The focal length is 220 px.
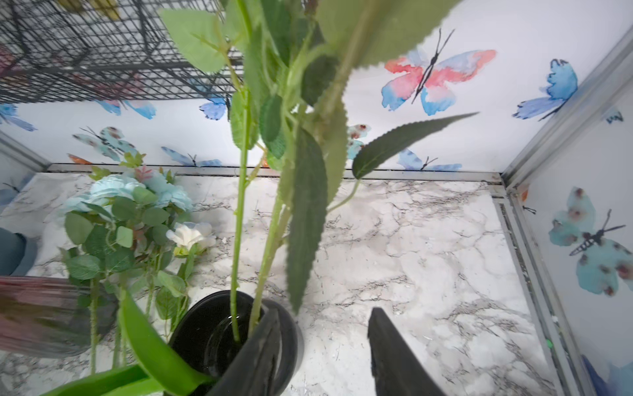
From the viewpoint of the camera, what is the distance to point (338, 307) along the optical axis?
35.5 cm

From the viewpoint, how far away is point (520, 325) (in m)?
0.32

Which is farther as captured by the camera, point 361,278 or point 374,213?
point 374,213

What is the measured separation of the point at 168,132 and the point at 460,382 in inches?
25.98

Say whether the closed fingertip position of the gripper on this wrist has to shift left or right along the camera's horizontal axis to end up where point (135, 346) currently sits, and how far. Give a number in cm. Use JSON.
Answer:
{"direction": "left", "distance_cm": 12.1}

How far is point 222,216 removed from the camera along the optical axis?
464mm

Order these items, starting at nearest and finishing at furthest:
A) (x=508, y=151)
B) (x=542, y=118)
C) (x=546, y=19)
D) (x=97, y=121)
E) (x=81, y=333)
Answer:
(x=546, y=19) → (x=81, y=333) → (x=542, y=118) → (x=508, y=151) → (x=97, y=121)

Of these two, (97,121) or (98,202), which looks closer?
(98,202)

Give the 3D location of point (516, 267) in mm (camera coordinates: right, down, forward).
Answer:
(325, 108, 362)

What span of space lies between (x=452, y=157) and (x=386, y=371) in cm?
45.9

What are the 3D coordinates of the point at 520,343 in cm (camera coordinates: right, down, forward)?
(28.5, 19.2, 31.1)

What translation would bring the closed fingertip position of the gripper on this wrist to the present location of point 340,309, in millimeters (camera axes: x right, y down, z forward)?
(36, 116, 258)

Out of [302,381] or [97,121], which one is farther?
[97,121]

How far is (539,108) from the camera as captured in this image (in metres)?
0.35

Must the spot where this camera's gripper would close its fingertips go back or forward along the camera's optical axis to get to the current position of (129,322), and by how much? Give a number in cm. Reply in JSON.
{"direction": "forward", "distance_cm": 5.1}

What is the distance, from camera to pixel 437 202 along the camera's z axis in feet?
1.41

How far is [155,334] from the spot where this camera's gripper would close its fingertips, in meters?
0.14

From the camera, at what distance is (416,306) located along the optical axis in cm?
34.5

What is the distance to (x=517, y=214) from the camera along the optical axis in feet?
1.38

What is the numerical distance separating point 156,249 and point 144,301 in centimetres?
8.4

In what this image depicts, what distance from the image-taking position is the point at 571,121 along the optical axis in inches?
13.16

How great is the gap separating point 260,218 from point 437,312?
0.34m

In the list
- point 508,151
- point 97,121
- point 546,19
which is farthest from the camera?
point 97,121

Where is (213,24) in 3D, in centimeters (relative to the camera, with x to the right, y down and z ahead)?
(-6.9, -10.4, 14.4)

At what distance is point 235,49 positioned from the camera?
0.15m

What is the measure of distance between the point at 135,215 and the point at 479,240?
0.58 m

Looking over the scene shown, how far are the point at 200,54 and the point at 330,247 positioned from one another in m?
0.33
